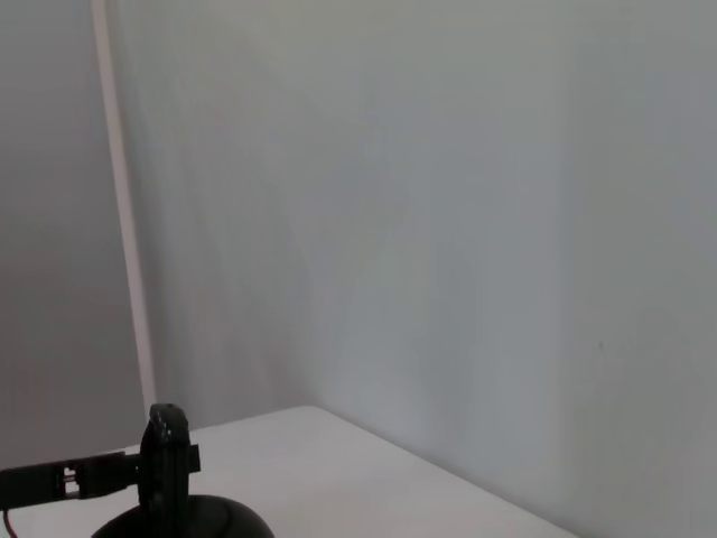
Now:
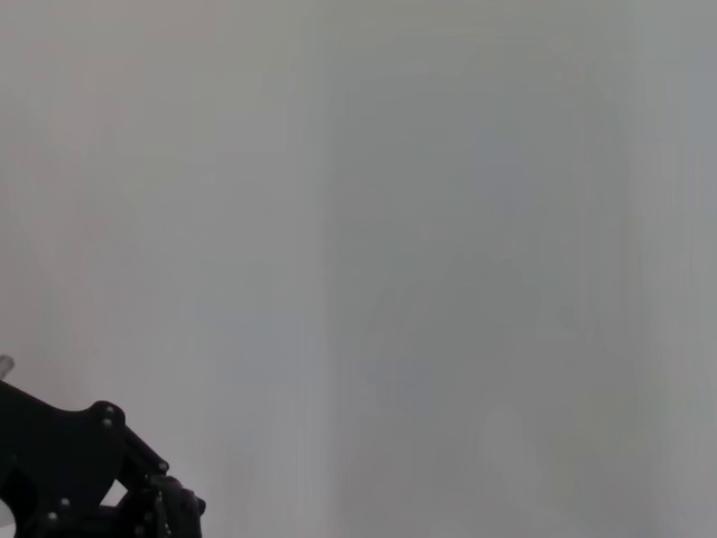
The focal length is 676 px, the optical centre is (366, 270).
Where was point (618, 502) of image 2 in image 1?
out of view
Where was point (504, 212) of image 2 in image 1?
out of view
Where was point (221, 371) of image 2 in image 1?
[437, 280]
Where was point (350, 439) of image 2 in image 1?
[581, 357]
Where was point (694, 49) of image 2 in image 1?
out of view
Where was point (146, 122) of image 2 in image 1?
[360, 23]
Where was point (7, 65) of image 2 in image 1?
out of view
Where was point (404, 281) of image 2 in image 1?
[659, 187]
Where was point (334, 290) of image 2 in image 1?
[568, 198]
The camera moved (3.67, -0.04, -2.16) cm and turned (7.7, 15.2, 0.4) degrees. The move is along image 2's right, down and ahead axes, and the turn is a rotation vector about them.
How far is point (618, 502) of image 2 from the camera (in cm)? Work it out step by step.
Same point in image 1: out of view, so can't triangulate
Depth by eye ≈ 40.3 cm
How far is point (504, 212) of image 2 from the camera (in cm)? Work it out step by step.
Same point in image 1: out of view, so can't triangulate
Depth by eye ≈ 43.8 cm
